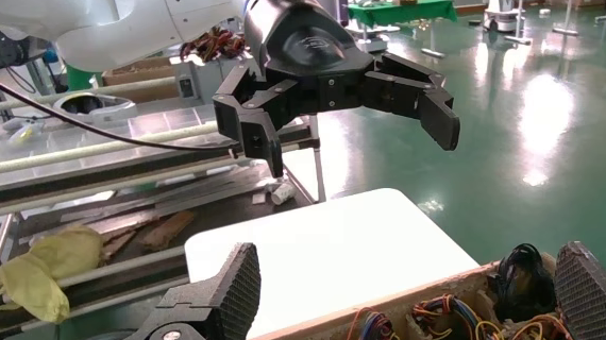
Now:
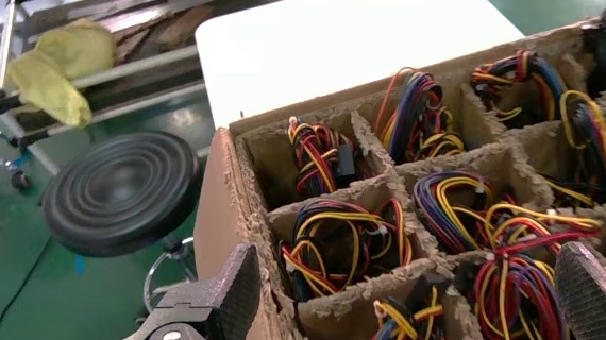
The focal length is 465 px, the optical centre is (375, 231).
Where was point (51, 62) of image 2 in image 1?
[41, 264]
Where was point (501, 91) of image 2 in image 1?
[434, 320]
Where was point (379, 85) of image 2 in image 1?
[345, 319]
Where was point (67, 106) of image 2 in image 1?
[48, 304]
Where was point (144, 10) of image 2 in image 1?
[132, 214]
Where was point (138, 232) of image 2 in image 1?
out of view
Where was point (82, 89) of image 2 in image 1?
[65, 288]
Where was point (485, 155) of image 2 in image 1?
out of view
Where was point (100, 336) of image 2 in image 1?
out of view
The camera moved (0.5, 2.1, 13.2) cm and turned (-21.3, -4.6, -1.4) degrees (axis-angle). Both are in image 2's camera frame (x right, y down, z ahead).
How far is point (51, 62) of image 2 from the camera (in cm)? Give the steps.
Match in image 1: (41, 264)
Lens distortion: small
Without the rotation = (41, 264) rotated by (21.3, 4.6, 1.4) degrees = (83, 82)
Shift in x = 83 - 51 = 32 px
Pixels from centre = 83 - 375 = -292 px
Depth = (focal length * move right - pixels from centre * move ahead) / shift = (465 * 0.5 - (-292) * 13.2) / 32 = (232.5 - (-3854.4)) / 32 = 4086.9 / 32 = 127.7 cm
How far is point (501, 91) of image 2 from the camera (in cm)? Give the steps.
Match in image 1: (434, 320)
Lens distortion: small
Without the rotation = (434, 320) rotated by (21.3, 4.6, 1.4) degrees = (473, 147)
Shift in y = 147 - 91 = 56 px
Pixels from centre = 147 - 231 = -84 px
Depth = (focal length * move down - pixels from centre * move ahead) / shift = (465 * 2.1 - (-84) * 13.2) / 56 = (976.5 - (-1108.8)) / 56 = 2085.3 / 56 = 37.2 cm
